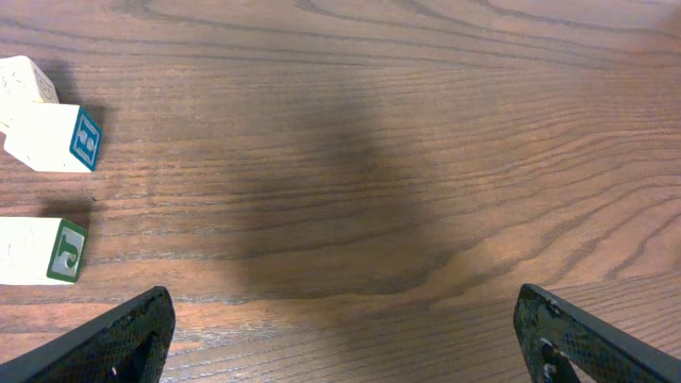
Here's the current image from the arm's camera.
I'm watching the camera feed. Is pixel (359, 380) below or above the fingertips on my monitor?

Below.

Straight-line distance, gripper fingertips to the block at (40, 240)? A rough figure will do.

16 cm.

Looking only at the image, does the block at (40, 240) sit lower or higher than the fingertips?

Higher.

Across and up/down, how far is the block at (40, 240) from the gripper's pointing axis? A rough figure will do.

Left 15 cm, then down 2 cm.

